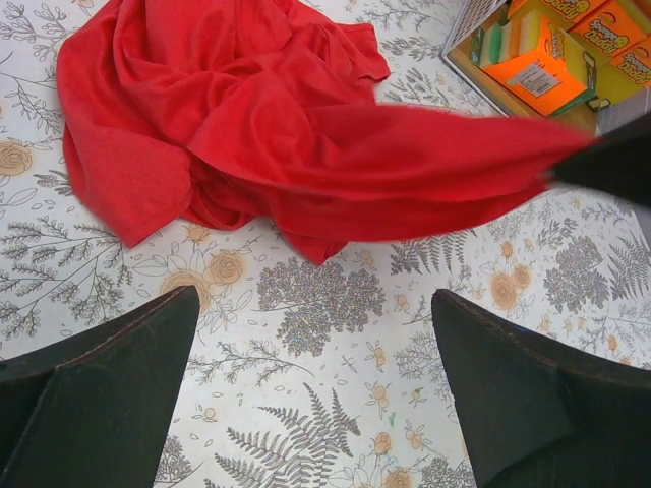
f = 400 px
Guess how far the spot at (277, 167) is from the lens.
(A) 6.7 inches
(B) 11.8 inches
(B) 11.8 inches
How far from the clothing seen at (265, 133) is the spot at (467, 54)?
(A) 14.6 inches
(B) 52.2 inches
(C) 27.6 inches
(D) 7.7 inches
(A) 14.6 inches
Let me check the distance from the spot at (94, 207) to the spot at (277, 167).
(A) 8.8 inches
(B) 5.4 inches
(B) 5.4 inches
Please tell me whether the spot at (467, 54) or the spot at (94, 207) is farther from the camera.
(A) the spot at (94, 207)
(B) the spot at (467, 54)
(B) the spot at (467, 54)
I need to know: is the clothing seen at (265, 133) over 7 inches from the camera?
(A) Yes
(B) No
(A) Yes
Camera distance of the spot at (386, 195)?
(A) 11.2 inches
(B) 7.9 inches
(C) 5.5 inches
(A) 11.2 inches
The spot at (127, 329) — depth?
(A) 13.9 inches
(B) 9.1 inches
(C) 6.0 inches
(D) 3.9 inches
(D) 3.9 inches
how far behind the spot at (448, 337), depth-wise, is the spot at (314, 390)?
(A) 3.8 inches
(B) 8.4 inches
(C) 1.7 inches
(B) 8.4 inches
